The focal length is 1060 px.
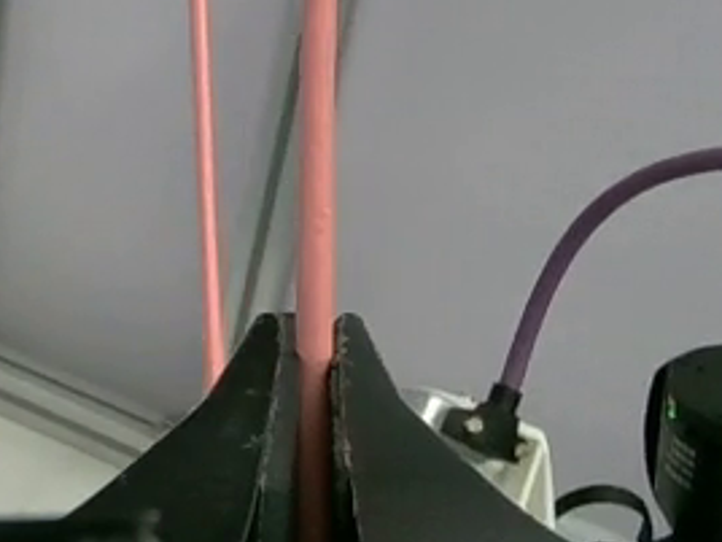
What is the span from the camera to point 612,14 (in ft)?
2.323

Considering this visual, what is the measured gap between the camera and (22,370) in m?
0.910

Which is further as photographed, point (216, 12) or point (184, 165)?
point (184, 165)

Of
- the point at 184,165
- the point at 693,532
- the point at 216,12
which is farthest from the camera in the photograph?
the point at 184,165

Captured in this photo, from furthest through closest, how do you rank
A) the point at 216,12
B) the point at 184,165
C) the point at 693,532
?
the point at 184,165 → the point at 216,12 → the point at 693,532

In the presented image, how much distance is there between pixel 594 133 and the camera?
2.417 feet

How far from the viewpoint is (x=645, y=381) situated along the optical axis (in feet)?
2.555

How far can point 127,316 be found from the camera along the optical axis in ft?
3.064

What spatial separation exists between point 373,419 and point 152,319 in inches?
33.22

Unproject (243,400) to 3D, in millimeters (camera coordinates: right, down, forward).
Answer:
(-12, 13, 108)

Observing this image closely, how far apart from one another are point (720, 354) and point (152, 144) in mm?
592

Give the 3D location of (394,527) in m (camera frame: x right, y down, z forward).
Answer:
(0.002, 0.018, 0.078)

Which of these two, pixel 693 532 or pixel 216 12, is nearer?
pixel 693 532

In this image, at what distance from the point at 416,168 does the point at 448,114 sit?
0.049m

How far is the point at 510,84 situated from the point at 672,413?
42.5 cm

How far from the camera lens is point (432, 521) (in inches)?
3.16

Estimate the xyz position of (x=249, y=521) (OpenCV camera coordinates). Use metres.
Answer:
(-0.008, 0.018, 0.078)

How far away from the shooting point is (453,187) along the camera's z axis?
78.5 cm

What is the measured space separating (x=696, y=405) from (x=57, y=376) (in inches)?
26.46

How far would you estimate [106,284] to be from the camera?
3.061ft

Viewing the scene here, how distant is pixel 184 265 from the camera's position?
2.940 ft

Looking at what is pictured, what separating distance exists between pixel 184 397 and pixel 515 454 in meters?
0.623
